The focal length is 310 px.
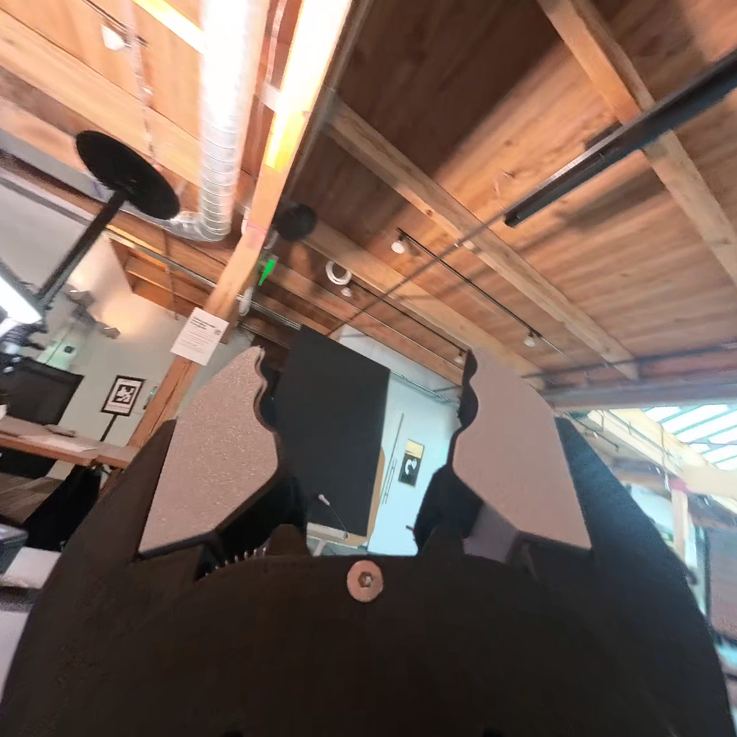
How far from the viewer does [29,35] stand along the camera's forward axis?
2437mm

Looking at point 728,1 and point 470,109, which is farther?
point 470,109

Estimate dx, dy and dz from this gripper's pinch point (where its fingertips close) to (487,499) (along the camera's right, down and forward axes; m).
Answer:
(0.026, 0.037, -0.078)

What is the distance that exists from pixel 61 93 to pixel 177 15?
61.49 inches

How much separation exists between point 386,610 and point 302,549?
18 mm

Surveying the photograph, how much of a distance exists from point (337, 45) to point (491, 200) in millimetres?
1594

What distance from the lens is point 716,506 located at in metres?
4.773

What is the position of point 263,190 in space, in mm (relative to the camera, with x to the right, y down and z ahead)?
(-830, -1412, 2454)

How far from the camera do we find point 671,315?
3156 mm

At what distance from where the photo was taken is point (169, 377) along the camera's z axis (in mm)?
2471

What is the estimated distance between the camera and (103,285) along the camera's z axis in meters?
4.826

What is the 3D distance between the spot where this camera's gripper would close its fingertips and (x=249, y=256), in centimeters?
318.5

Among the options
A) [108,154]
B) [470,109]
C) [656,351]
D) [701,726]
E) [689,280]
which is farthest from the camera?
[656,351]

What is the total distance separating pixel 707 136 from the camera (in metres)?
1.842

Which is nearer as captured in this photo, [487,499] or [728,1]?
[487,499]

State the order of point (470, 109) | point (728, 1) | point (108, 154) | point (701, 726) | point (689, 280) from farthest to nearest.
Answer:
point (689, 280), point (470, 109), point (728, 1), point (108, 154), point (701, 726)

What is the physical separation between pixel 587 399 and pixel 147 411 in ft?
17.298

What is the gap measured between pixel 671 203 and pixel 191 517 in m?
3.326

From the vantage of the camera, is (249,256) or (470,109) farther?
(249,256)

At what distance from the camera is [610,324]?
356.2 centimetres

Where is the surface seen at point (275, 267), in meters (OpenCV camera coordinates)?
(-1.323, -1.438, 4.413)

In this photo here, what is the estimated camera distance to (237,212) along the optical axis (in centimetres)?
329.9

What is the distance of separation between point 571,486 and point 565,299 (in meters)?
3.988

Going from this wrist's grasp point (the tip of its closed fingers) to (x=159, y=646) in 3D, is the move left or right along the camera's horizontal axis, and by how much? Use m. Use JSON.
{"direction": "left", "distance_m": 0.028}

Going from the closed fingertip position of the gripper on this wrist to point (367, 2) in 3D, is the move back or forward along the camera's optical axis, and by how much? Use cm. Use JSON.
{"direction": "forward", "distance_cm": 149.2}

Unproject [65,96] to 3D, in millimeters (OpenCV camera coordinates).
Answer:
(-2442, -2185, 2488)

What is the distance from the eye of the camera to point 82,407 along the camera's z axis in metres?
4.977
